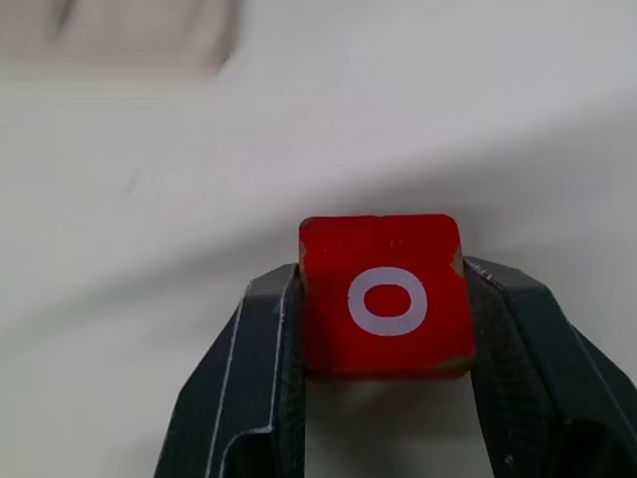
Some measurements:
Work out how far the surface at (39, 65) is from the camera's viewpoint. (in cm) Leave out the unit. 14.5
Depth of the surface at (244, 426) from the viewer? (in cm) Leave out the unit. 6.0
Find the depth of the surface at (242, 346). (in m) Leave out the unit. 0.070
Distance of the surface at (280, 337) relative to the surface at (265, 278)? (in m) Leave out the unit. 0.023
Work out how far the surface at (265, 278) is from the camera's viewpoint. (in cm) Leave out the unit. 9.3
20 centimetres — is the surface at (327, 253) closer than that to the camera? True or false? True.
